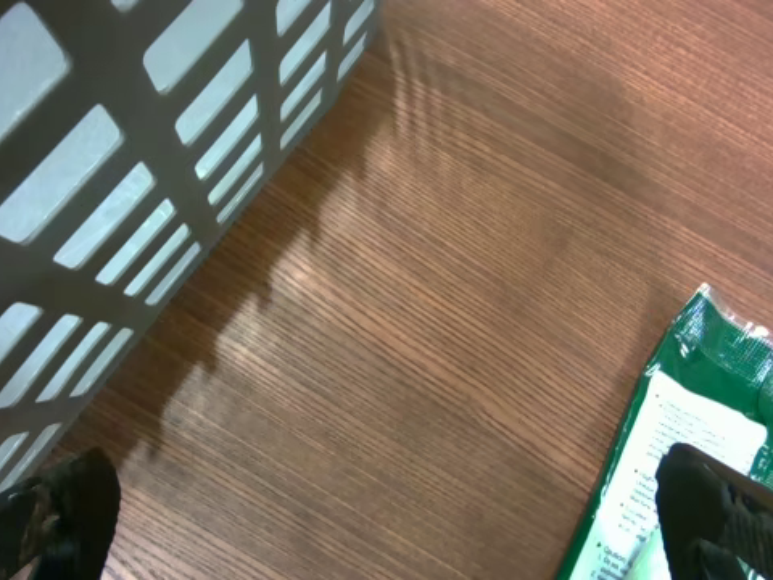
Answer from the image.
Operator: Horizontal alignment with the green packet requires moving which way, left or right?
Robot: right
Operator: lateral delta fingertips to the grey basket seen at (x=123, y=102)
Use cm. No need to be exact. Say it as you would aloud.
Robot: left: five centimetres
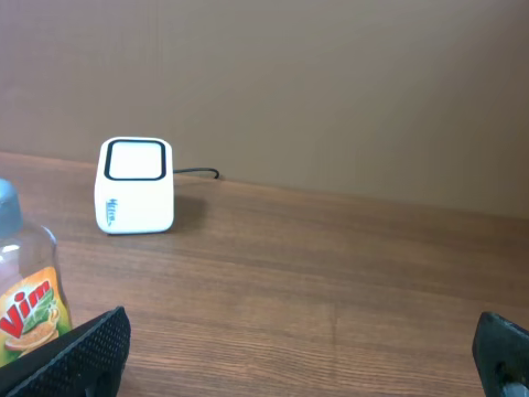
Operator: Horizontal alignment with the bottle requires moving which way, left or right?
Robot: left
